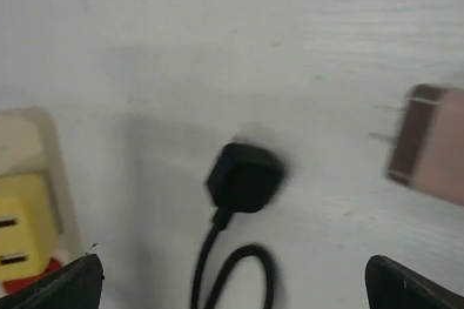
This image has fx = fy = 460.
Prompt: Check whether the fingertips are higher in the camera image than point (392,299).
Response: yes

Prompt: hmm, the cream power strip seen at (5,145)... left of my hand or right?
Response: left

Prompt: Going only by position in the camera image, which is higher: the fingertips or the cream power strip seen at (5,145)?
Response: the cream power strip seen at (5,145)

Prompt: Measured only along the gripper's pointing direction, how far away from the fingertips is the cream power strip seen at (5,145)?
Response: 0.095 meters

